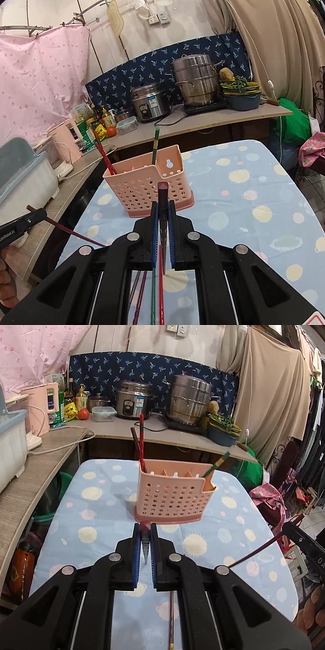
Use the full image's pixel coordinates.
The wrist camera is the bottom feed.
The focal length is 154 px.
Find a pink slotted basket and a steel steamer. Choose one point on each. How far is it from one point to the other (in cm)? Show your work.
Pink slotted basket: at (170, 497), depth ≈ 33.0 cm
Steel steamer: at (188, 398), depth ≈ 79.1 cm
Difference across the image ≈ 59.2 cm
Depth difference = 79.1 − 33.0 = 46.1 cm
Straight-line distance = √(difference across the image² + depth difference²) = √(59.2² + 46.1²) = 75.0 cm
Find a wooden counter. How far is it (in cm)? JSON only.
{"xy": [26, 475], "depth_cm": 35.4}
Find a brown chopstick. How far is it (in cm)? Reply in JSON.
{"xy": [135, 436], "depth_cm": 31.3}
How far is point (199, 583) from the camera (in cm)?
5.5
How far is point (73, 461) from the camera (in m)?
0.747
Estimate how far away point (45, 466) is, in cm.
39.6
